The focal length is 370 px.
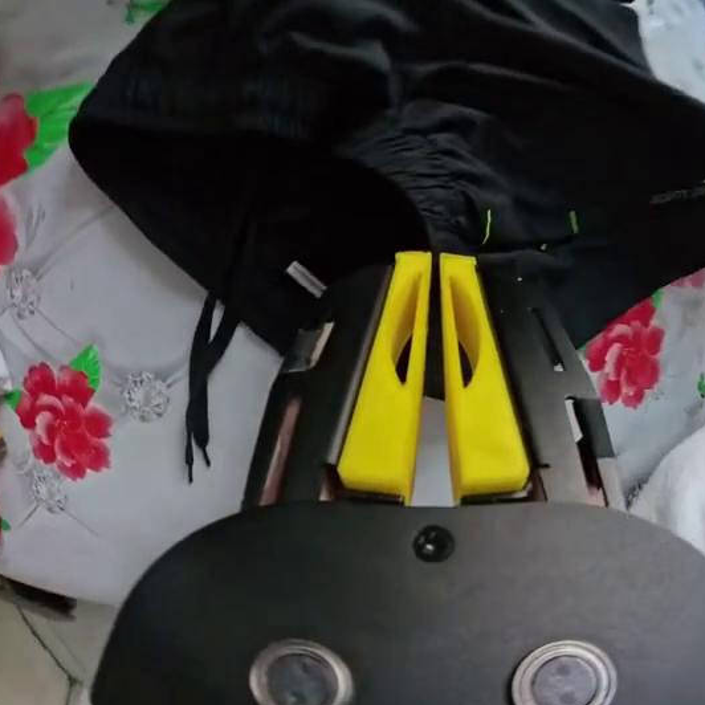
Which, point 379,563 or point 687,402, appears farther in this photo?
point 687,402

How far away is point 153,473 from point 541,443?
245 millimetres

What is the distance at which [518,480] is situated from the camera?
0.06m

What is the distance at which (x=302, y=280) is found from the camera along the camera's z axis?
237 mm

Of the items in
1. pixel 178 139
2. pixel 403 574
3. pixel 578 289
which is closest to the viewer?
pixel 403 574

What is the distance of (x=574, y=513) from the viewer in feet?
0.17

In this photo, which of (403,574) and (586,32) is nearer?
(403,574)

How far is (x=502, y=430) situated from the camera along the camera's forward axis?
7.1cm

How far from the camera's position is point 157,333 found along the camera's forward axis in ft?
0.74

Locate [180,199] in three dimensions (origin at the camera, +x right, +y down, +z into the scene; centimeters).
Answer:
(-11.3, -8.8, 21.4)

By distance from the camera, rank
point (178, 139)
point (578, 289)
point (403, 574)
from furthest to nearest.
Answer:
1. point (578, 289)
2. point (178, 139)
3. point (403, 574)

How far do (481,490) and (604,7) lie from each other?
20.42 inches

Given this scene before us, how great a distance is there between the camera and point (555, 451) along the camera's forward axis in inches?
2.56

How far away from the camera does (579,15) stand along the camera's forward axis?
224mm

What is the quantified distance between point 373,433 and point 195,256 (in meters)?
0.19

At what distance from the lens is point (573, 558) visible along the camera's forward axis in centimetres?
4.8

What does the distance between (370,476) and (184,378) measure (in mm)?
196

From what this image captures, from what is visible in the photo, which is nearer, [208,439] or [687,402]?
[208,439]

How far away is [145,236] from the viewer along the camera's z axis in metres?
0.21

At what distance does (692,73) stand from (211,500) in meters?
0.80

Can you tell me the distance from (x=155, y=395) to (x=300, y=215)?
0.15 meters

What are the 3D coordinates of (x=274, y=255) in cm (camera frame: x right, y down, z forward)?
(-5.1, -6.0, 23.6)

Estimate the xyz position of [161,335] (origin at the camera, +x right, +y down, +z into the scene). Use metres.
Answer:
(-0.121, -0.005, 0.226)
